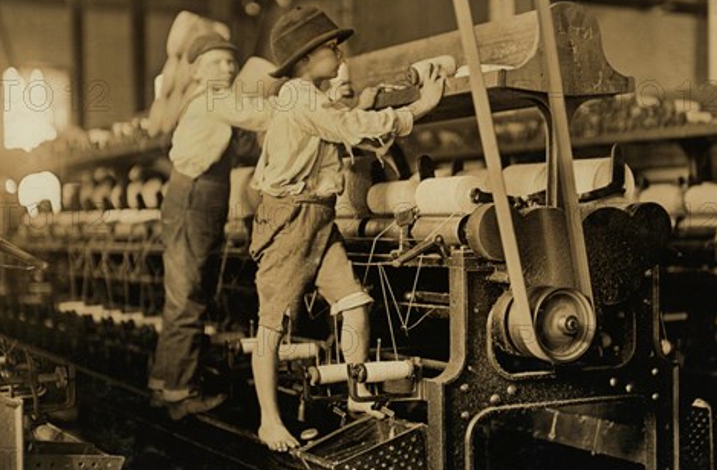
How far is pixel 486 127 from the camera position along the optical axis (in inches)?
117

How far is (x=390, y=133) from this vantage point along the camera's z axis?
3.37m

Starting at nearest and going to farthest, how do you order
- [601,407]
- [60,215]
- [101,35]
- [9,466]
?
[9,466] < [601,407] < [60,215] < [101,35]

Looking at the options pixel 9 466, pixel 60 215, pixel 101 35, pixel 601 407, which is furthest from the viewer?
pixel 101 35

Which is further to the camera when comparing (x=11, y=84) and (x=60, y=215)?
(x=60, y=215)

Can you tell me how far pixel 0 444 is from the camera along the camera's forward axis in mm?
3045

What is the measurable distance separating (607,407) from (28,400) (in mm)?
2195

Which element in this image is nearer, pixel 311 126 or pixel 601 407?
pixel 311 126

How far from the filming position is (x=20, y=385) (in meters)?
3.80

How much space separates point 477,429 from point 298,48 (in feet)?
6.42

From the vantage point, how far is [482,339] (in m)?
3.25

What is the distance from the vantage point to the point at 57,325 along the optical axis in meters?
5.88

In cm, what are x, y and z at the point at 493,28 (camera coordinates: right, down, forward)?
(48, -73, 397)

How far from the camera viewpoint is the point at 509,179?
387 cm

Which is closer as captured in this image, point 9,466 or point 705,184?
point 9,466

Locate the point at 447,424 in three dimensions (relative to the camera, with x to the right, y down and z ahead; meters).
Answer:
(0.25, 0.54, 3.18)

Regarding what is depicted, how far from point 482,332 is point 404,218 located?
0.54 metres

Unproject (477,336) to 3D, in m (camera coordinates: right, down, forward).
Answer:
(0.35, 0.29, 3.24)

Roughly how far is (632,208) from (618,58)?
4.70 metres

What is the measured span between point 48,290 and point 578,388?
3857 mm

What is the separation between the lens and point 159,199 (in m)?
5.65

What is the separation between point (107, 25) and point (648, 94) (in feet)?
18.8

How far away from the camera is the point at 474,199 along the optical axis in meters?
3.32
